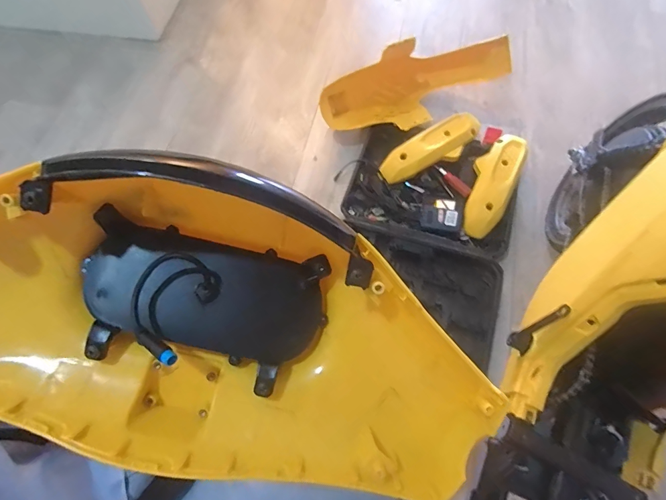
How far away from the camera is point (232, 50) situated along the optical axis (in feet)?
4.204

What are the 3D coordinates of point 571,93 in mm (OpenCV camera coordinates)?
(719, -472, 1181)

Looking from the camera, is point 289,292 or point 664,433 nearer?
point 289,292

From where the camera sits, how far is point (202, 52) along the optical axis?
4.195 feet

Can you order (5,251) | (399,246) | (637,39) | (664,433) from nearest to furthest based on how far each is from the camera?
(5,251), (664,433), (399,246), (637,39)

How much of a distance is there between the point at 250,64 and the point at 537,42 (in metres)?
0.932

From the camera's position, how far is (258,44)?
129.9 centimetres

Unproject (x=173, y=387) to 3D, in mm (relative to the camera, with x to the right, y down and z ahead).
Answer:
(-107, 92, 263)

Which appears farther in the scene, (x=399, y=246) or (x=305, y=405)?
(x=399, y=246)

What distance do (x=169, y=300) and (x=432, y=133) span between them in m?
0.918

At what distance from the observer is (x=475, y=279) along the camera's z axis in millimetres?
894

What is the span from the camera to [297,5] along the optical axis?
136.4 cm

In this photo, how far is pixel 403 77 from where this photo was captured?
1082 mm

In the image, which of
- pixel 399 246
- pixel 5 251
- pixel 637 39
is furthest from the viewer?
pixel 637 39

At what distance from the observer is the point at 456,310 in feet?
2.929

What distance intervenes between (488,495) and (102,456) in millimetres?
531

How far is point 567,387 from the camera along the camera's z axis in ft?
1.856

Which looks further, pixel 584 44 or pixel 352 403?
pixel 584 44

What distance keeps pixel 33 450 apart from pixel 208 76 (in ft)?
3.765

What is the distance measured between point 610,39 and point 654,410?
3.773 feet

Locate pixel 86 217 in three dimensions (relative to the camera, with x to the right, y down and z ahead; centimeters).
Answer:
(-16.0, -2.1, 25.3)

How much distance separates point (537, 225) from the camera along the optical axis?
3.310 ft

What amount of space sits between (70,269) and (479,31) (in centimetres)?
141.8
